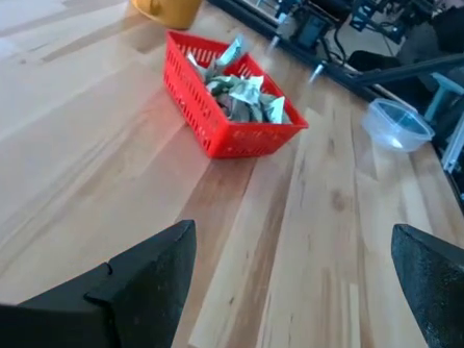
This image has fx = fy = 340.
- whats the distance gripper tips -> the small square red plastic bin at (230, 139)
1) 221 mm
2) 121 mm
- 1
